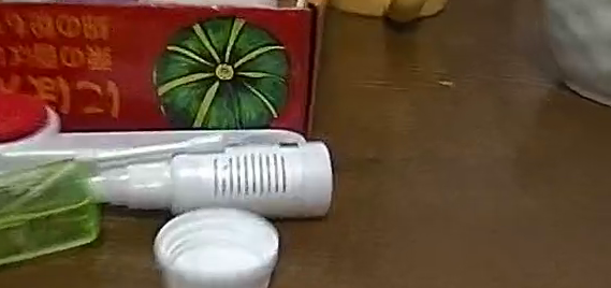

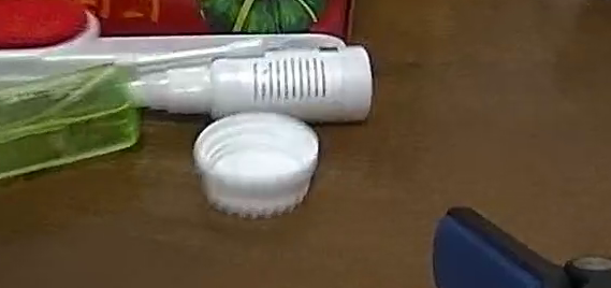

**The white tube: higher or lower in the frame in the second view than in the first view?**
Higher.

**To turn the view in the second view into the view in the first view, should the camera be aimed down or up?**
Up.

